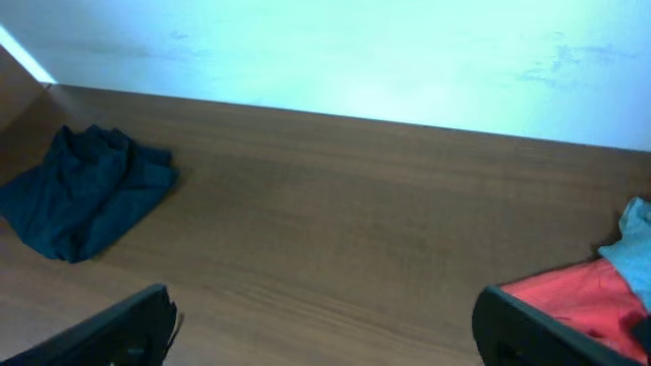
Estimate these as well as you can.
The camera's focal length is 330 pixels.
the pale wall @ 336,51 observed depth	0.596 meters
